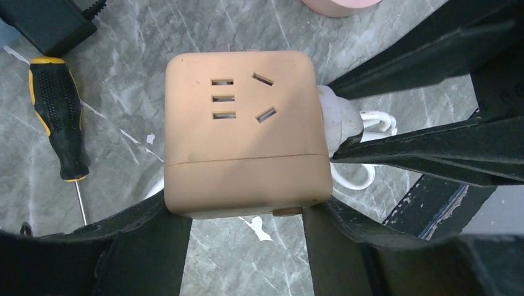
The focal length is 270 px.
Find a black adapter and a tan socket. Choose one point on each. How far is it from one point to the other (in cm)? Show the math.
Black adapter: pixel (43, 21), depth: about 15.7 cm
Tan socket: pixel (244, 136), depth: about 8.7 cm
Offset across the image: about 14.4 cm
Depth offset = 15.7 - 8.7 = 7.0 cm
Distance = sqrt(offset across the image^2 + depth offset^2) = sqrt(14.4^2 + 7.0^2) = 16.0 cm
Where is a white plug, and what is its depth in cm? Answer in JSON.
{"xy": [337, 118], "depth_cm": 10.6}
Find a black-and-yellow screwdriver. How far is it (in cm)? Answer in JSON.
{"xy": [58, 118], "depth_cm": 17.2}
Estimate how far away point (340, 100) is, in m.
0.110
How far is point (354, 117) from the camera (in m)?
0.112
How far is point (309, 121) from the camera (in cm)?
9.1
